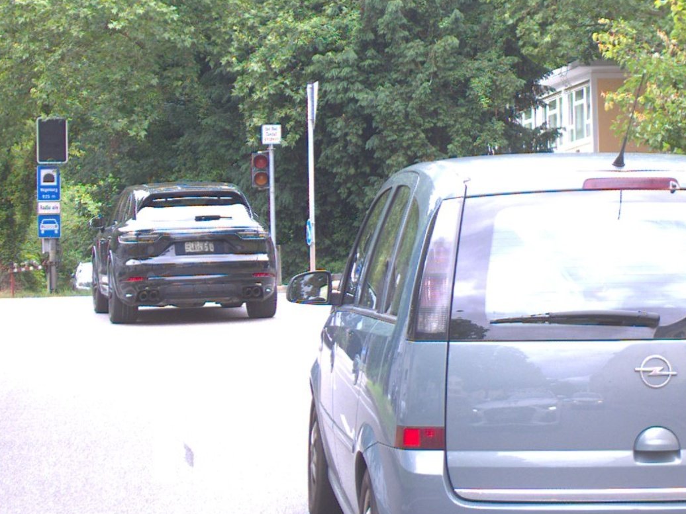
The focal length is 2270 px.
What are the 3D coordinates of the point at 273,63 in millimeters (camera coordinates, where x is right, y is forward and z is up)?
(-1499, 48847, 4160)

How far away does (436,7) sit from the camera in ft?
156

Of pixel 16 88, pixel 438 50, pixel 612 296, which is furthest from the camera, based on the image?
pixel 16 88

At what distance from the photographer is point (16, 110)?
56939mm

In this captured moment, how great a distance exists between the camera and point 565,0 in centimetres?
4803

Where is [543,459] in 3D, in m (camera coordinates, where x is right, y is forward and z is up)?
(0.55, 6.24, -0.55)

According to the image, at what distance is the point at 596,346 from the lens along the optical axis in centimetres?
623

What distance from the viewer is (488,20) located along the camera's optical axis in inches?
1925

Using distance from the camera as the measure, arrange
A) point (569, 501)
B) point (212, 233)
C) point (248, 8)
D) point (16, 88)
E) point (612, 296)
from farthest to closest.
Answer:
point (16, 88) > point (248, 8) > point (212, 233) > point (612, 296) > point (569, 501)

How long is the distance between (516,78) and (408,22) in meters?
2.54

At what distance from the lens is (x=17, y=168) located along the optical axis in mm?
64795

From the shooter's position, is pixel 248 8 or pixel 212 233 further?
pixel 248 8

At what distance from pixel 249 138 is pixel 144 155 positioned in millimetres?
3862

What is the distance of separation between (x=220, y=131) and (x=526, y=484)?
47141 mm

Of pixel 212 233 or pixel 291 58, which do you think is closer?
pixel 212 233

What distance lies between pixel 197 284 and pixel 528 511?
19594mm

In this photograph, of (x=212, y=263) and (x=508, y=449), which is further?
(x=212, y=263)

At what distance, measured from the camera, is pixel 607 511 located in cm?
618

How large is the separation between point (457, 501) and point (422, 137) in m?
41.5

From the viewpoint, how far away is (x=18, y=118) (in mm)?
57540

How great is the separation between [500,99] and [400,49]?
266cm

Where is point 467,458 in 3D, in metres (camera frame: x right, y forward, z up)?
(0.34, 6.28, -0.55)

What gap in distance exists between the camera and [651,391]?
6289 millimetres
